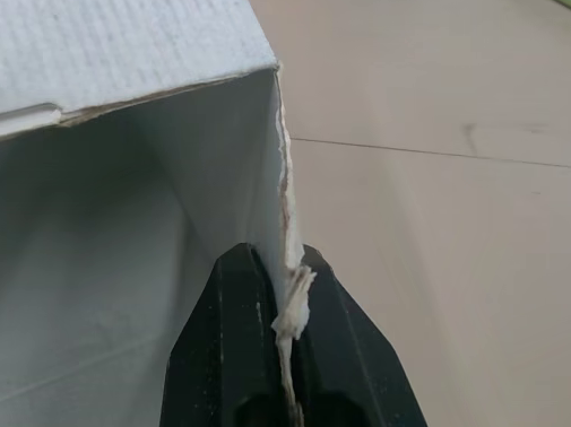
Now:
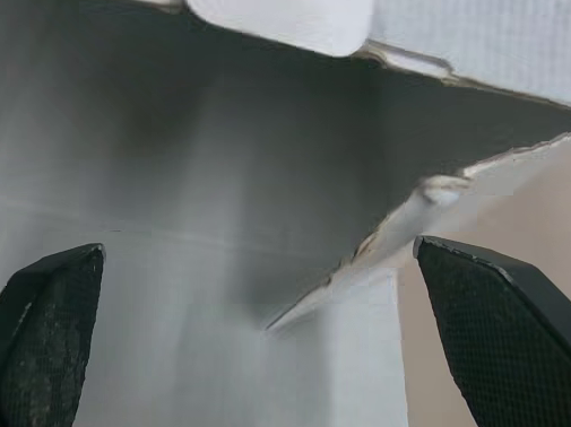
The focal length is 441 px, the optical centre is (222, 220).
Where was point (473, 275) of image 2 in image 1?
on the gripper
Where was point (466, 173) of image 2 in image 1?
moved
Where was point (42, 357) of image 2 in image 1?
on the gripper
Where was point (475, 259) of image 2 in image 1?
on the gripper
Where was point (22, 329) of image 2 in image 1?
on the gripper
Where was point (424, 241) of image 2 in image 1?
on the gripper
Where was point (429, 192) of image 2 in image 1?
moved
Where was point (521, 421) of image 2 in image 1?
on the gripper
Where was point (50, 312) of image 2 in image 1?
on the gripper
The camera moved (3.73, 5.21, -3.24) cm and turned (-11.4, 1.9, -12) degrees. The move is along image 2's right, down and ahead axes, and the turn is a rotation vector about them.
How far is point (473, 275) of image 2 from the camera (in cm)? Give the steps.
In image 1: it moves with the camera, so can't triangulate
Estimated depth ~ 7.3 cm
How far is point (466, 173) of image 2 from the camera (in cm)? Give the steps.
In image 1: it moved, so can't triangulate
Estimated depth ~ 8.3 cm
